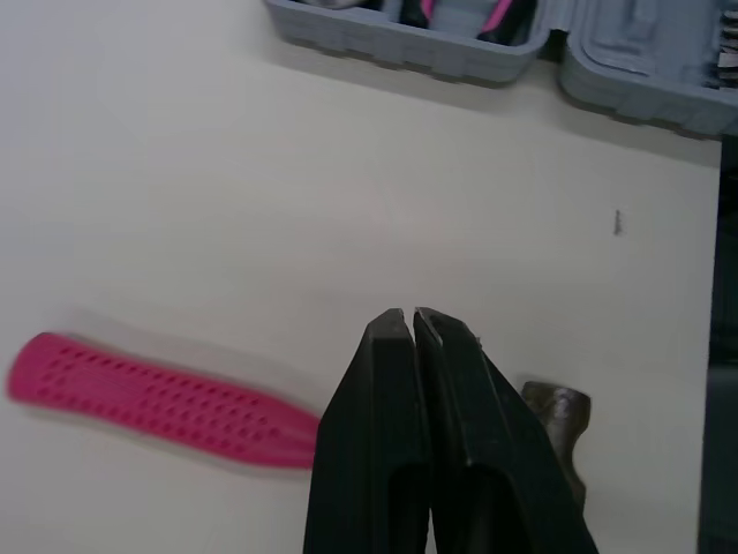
- Give me the direct distance from the point at (234, 478) to the point at (220, 330). [inches]
- 1.9 inches
- Can you estimate how far the point at (77, 366) is from the point at (21, 368)? [inches]
- 0.7 inches
- What's the distance from my viewpoint to the point at (299, 353)? [inches]
- 6.1 inches
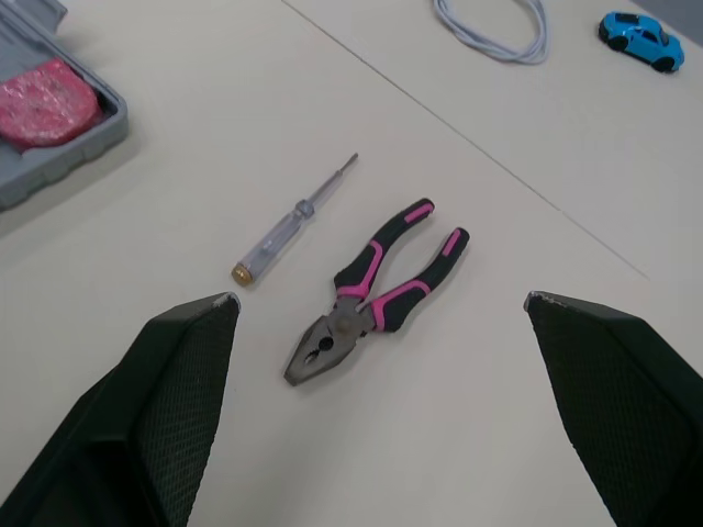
- Give me the direct distance from the point at (449, 214) to the point at (550, 225). [inches]
- 3.4 inches
- Can you estimate how far the point at (545, 211) is from the point at (442, 79)? [inches]
- 5.8 inches
- What's the distance from my viewpoint to the point at (617, 369)? [inches]
- 2.7 inches
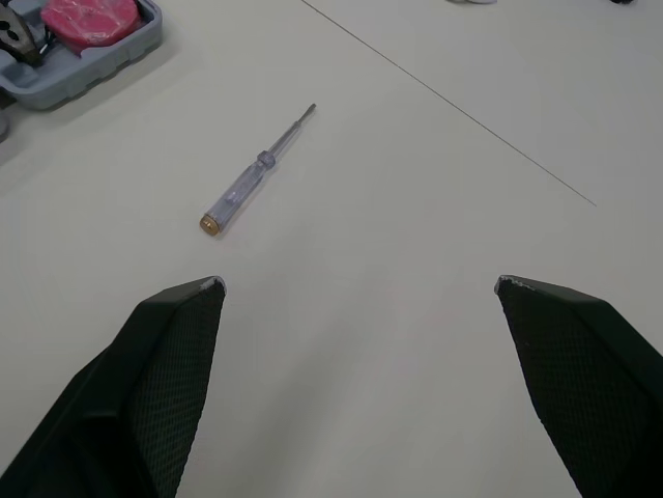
- Give me the direct distance from the point at (76, 79) to the point at (195, 408). [inches]
- 10.6 inches
- Can you estimate how far the point at (311, 103) is from the point at (647, 358)? [inches]
- 11.3 inches
- What's the distance from my viewpoint to the point at (647, 358)? [inches]
- 2.4 inches
